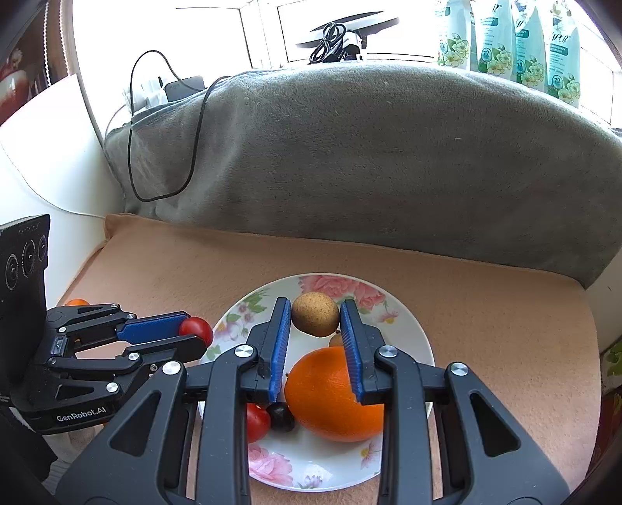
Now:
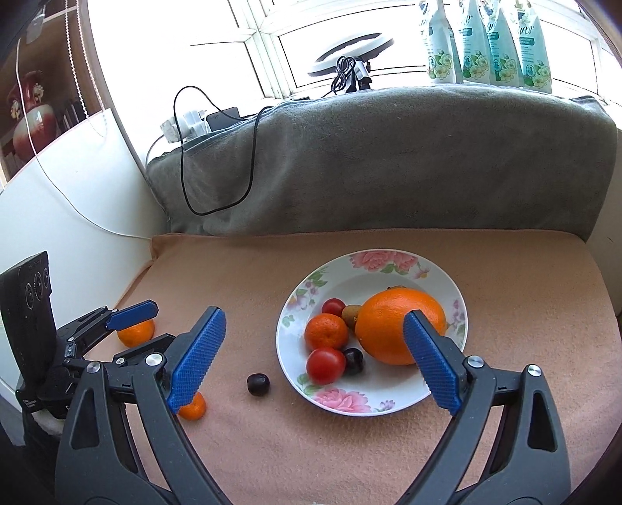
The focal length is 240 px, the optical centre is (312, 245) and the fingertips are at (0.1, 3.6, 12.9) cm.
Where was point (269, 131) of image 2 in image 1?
[219, 106]
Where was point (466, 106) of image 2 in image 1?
[488, 102]
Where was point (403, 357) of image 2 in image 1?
[339, 437]
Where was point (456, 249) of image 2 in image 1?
[439, 282]
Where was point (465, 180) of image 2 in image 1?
[467, 199]
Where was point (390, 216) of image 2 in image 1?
[360, 230]
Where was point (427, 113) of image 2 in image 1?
[430, 101]
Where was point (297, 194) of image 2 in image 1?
[244, 189]
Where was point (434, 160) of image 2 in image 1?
[431, 167]
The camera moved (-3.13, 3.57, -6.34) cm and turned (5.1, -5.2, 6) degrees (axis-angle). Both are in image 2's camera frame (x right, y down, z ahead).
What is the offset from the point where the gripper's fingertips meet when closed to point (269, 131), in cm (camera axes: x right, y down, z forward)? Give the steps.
Same point in image 1: (219, 106)
Lens distortion: too large to triangulate
Depth: about 27.3 cm
Right of the camera: about -5.3 cm
Down from the camera: about -14.3 cm
Offset = (right, down, depth) - fingertips = (-5.3, -14.3, 27.3) - (0.1, 3.6, 12.9) = (-5.4, -17.9, 14.4) cm
Between the fingers? no
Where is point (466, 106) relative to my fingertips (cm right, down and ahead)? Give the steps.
Same point in image 1: (488, 102)
Lens distortion: too large to triangulate
Depth: about 17.0 cm
Right of the camera: about 15.2 cm
Down from the camera: about -13.6 cm
Offset = (right, down, depth) - fingertips = (15.2, -13.6, 17.0) - (0.1, 3.6, 12.9) = (15.1, -17.2, 4.1) cm
Between the fingers? no
